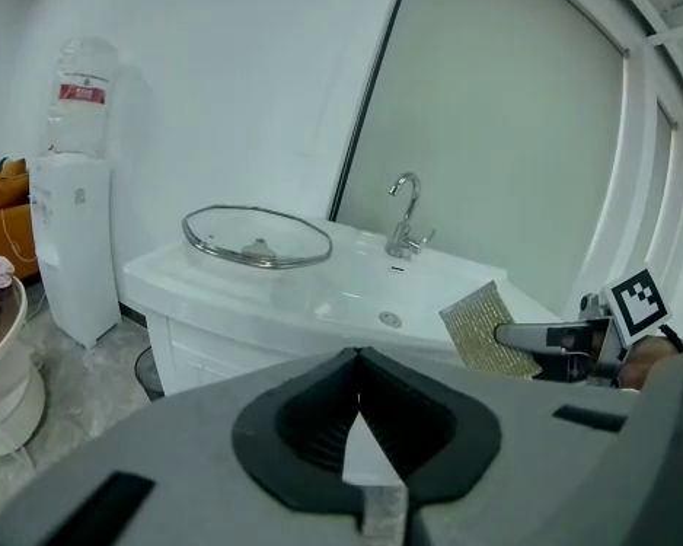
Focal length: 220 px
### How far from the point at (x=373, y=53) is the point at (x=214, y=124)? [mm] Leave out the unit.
600

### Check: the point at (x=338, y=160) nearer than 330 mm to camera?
no

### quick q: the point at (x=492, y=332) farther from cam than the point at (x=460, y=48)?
no

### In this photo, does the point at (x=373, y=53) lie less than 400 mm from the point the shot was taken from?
no

